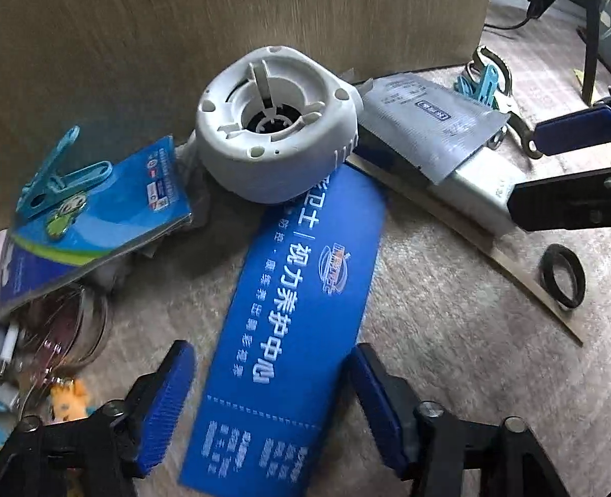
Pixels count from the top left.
[INFO] the surface at <419, 364> observed depth: 0.121 m
[INFO] the surface at <152, 353> distance from lens: 0.116 m
[INFO] sensor-to-surface at <301, 69> distance: 0.100 m
[INFO] sensor-to-surface at <497, 189> distance: 0.124 m
